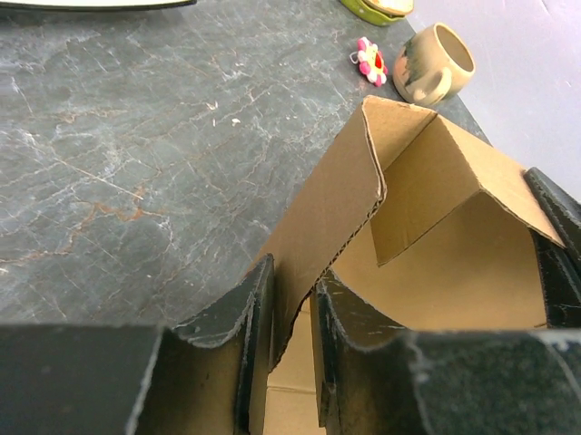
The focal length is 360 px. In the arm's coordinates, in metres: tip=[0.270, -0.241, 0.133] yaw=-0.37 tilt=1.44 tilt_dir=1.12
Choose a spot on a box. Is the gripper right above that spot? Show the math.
Box: at (420, 215)
Where the gripper would land: (291, 263)
Error right in the image ≈ 0.053 m
Error up in the image ≈ 0.026 m
Image right, in the arm's axes = (cos(yaw), sin(yaw)) = (cos(-0.37), sin(-0.37)) = (0.932, -0.362)
Image up, in the arm's axes = (-sin(yaw), cos(yaw)) = (0.362, 0.932)
Move = error right * image right + error up * image up = 0.053 * (0.932, -0.362) + 0.026 * (0.362, 0.932) = (0.059, 0.005) m
Goal = tip + move = (0.270, -0.241) + (0.059, 0.005) = (0.329, -0.236) m
Length of the move = sqrt(0.059^2 + 0.005^2) = 0.059 m
Lined up (within 0.02 m)? 0.059 >= 0.02, so no
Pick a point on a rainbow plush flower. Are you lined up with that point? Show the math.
Rainbow plush flower: at (372, 65)
Where the gripper would land: (291, 263)
Error right in the image ≈ 0.180 m
Error up in the image ≈ 0.366 m
Image right, in the arm's axes = (cos(yaw), sin(yaw)) = (cos(-0.37), sin(-0.37)) = (0.932, -0.362)
Image up, in the arm's axes = (-sin(yaw), cos(yaw)) = (0.362, 0.932)
Move = error right * image right + error up * image up = 0.180 * (0.932, -0.362) + 0.366 * (0.362, 0.932) = (0.300, 0.276) m
Goal = tip + move = (0.270, -0.241) + (0.300, 0.276) = (0.570, 0.035) m
Length of the move = sqrt(0.300^2 + 0.276^2) = 0.408 m
Lined up (within 0.02 m)? 0.408 >= 0.02, so no
